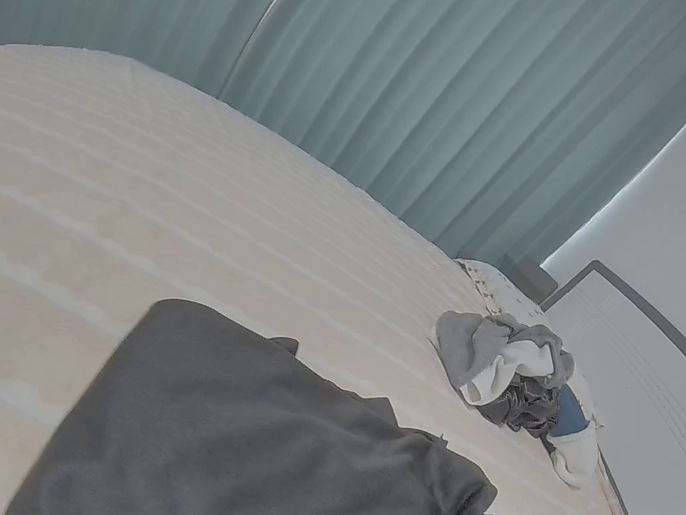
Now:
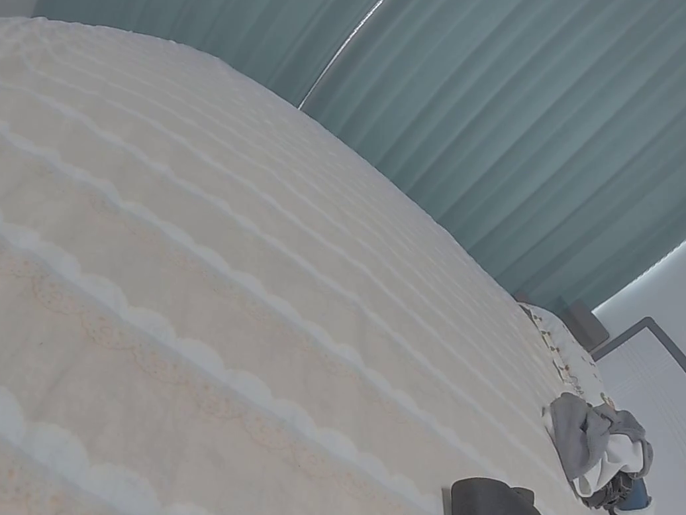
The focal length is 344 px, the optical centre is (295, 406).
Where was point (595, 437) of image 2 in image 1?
[484, 340]
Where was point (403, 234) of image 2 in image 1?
[271, 175]
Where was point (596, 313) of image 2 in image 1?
[544, 266]
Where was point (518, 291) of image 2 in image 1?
[460, 252]
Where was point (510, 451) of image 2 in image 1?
[323, 329]
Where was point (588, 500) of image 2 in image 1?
[486, 411]
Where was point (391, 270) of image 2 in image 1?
[211, 188]
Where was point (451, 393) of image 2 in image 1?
[229, 267]
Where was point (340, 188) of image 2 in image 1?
[198, 139]
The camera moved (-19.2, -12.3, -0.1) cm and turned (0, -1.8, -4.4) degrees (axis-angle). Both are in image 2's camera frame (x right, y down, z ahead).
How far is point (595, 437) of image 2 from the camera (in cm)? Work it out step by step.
Same point in image 1: (484, 340)
Lens distortion: too large to triangulate
Depth ≈ 44.5 cm
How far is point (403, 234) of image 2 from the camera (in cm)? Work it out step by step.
Same point in image 1: (271, 175)
Lens distortion: too large to triangulate
Depth ≈ 58.0 cm
